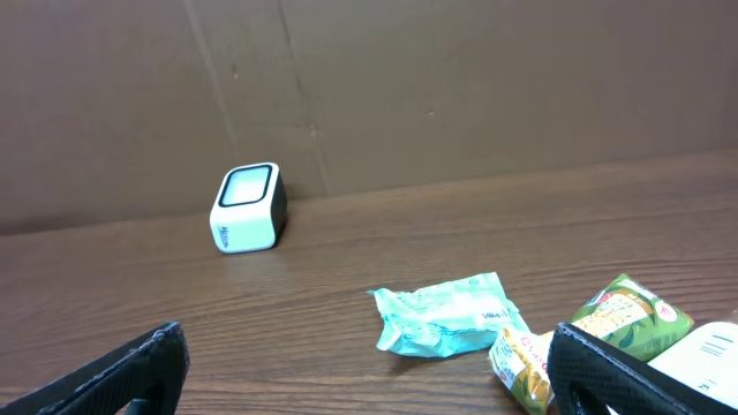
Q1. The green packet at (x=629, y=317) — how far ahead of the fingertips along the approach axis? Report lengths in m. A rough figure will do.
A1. 0.13 metres

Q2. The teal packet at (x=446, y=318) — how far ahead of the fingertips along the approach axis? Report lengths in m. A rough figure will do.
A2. 0.18 metres

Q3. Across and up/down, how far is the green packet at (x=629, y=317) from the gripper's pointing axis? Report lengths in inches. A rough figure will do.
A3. Right by 7 inches, down by 4 inches

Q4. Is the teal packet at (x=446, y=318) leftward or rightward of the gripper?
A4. Right

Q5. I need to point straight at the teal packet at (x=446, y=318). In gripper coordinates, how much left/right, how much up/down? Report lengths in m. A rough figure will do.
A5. Right by 0.07 metres, down by 0.15 metres

